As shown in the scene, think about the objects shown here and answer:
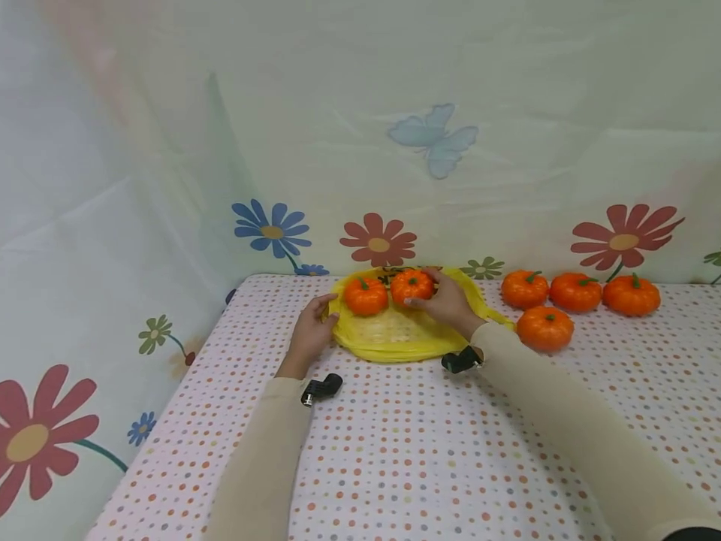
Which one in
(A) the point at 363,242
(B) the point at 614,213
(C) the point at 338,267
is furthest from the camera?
(C) the point at 338,267

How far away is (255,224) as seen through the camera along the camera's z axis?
0.701 meters

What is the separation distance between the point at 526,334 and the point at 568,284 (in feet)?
0.436

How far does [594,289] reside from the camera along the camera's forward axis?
59.6cm

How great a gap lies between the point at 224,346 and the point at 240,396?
12.6cm

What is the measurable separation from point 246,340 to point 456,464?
1.407 ft

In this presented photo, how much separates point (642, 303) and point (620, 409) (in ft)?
0.688

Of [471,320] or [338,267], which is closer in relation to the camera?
[471,320]

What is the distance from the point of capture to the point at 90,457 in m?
0.519

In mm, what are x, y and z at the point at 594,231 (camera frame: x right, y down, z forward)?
(399, -75, 586)

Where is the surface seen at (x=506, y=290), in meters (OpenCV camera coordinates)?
(0.274, 0.041, 0.653)

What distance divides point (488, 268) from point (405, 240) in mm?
184

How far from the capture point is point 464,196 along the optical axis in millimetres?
578

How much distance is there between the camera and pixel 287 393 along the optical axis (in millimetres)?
511

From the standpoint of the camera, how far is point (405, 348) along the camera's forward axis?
600mm

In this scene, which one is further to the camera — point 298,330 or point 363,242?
point 363,242

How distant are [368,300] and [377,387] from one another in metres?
0.170

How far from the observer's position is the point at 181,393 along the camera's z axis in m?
0.605

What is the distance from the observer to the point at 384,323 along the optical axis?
0.660 meters

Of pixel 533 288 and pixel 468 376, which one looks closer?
pixel 468 376

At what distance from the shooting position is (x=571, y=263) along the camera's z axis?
65.1 centimetres

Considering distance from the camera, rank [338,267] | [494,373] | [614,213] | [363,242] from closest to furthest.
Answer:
[494,373] → [614,213] → [363,242] → [338,267]

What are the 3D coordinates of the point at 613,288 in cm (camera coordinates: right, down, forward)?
(44.6, 3.6, 60.4)
